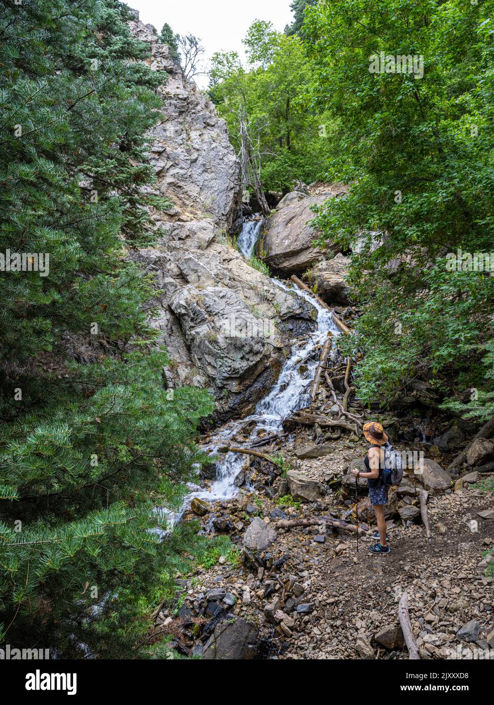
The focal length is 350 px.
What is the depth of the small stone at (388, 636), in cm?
400.0
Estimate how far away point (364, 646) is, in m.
4.039
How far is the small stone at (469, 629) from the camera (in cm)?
368.0
